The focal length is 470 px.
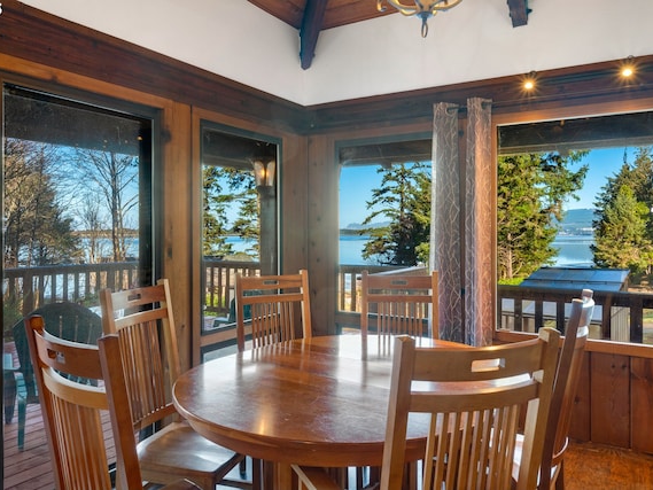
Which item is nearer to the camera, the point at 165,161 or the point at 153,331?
the point at 153,331

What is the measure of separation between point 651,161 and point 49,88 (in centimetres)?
361

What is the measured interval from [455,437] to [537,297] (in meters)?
2.70

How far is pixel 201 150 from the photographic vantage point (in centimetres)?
326

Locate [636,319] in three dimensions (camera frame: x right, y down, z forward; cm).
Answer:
(208, 50, 323)

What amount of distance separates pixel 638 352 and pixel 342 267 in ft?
7.25

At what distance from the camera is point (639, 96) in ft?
9.96

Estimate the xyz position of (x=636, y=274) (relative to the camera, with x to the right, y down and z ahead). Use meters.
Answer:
(2.09, 0.20, 3.23)

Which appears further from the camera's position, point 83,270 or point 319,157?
point 319,157

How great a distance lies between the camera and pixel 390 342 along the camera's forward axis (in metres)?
2.56

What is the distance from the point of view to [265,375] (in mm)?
1888

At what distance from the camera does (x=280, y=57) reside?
3903 millimetres

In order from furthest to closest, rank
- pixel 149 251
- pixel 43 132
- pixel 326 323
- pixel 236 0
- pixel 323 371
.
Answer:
1. pixel 326 323
2. pixel 236 0
3. pixel 149 251
4. pixel 43 132
5. pixel 323 371

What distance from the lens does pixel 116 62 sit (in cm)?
263

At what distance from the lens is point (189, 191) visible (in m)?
3.13

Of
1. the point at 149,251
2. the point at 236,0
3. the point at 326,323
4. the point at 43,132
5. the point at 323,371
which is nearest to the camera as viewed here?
the point at 323,371

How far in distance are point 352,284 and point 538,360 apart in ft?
9.77

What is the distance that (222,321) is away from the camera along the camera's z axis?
3440mm

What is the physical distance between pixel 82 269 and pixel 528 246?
117 inches

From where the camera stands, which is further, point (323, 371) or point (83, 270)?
point (83, 270)

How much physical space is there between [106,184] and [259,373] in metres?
1.50

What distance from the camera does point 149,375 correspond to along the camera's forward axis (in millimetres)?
2140

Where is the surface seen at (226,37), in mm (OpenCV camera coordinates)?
(-715, -1485, 3367)
